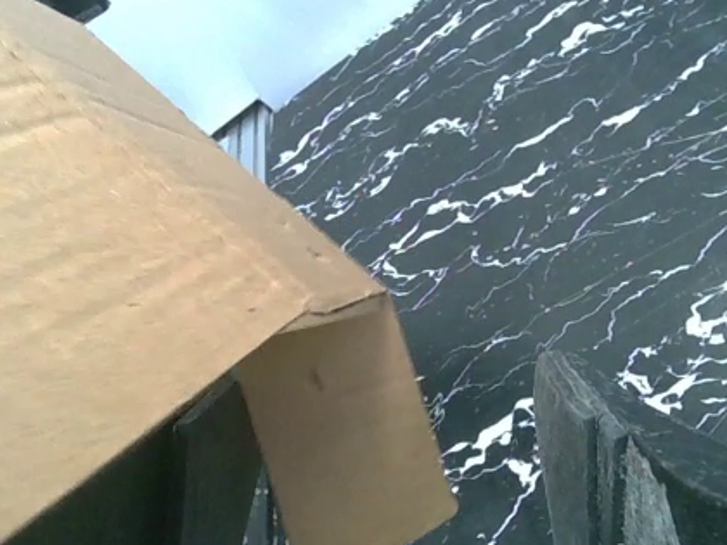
how about the point at (x=636, y=179), is it farther than 0.27 metres from the camera yes
Measure how much further back the point at (x=194, y=12) is relative to the point at (x=516, y=85). Measure in m. Behind the point at (x=516, y=85), at a greater camera distance, sits the point at (x=194, y=12), by 0.244 metres.
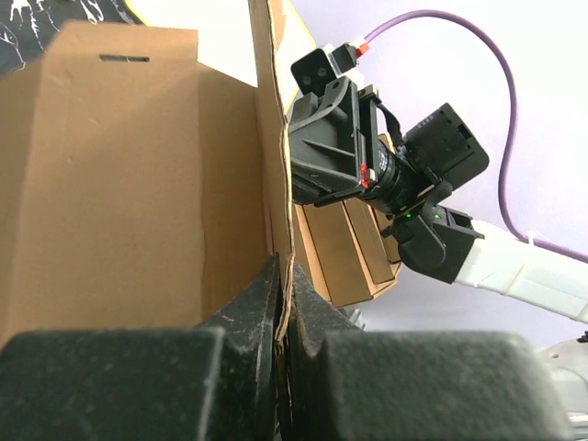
how about the point at (x=30, y=370), is it farther than 0.02 metres from the camera yes
Measure how much further back the point at (x=563, y=73) is relative to the point at (x=355, y=115). Measure in m. Behind the point at (x=355, y=115), at a greater camera distance, sits the point at (x=563, y=73), by 0.292 metres.
